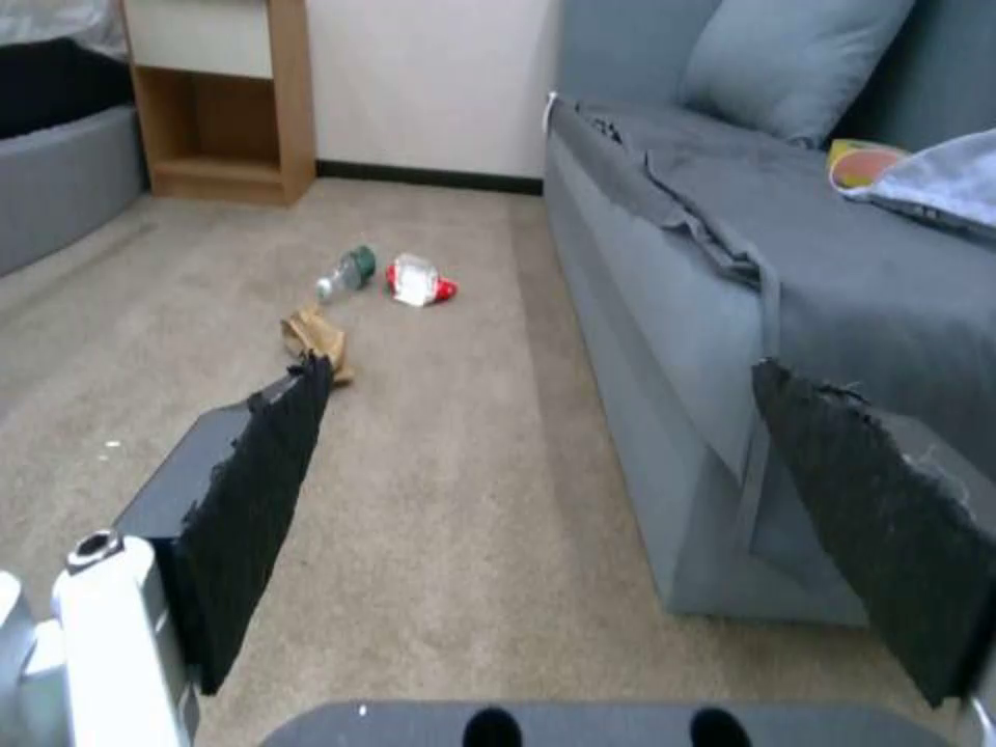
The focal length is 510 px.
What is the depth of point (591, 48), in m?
1.576
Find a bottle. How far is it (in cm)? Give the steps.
Position in the image: (358, 266)
Endpoints: (320, 302), (372, 252)
Size in the image = sqrt((372 - 320)^2 + (302 - 252)^2) = 72 px
Actual size: about 15.0 cm
Depth = focal length * actual size / size in the image = 510 * 15.0 / 72 = 106.2 cm
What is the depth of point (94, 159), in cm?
124.9
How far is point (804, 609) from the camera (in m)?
0.573
